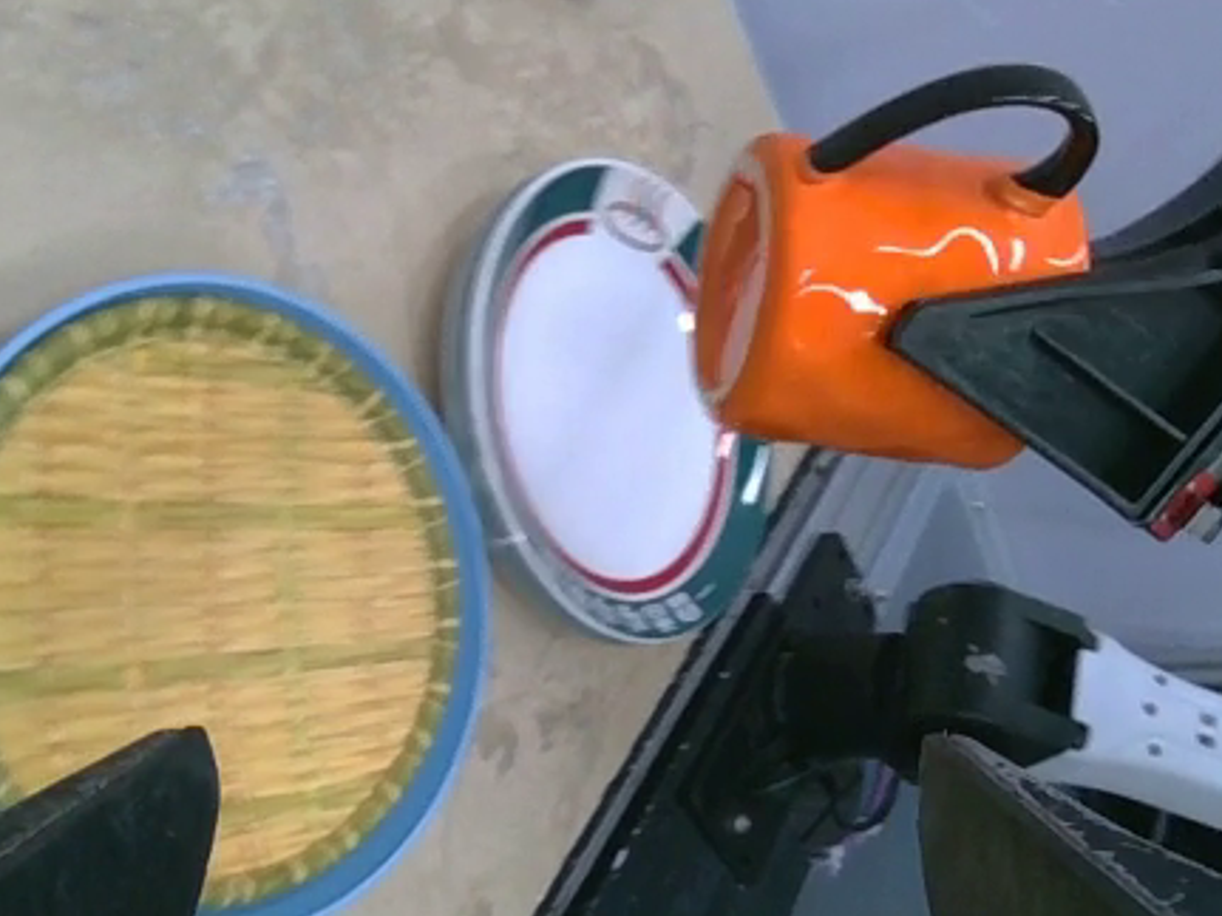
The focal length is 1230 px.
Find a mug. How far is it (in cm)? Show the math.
Location: (869, 222)
Edges: (870, 452), (915, 89)
Apparent size = √((915 - 870)² + (452 - 89)²) = 366 px
Physical size ≈ 9.0 cm
Distance from the camera = focal length × physical size / apparent size = 1230 × 9.0 / 366 = 30.2 cm
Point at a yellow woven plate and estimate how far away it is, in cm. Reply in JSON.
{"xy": [194, 540], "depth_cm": 36.7}
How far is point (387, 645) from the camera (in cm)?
41.4
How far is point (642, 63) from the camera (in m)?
0.590
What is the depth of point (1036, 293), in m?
0.294
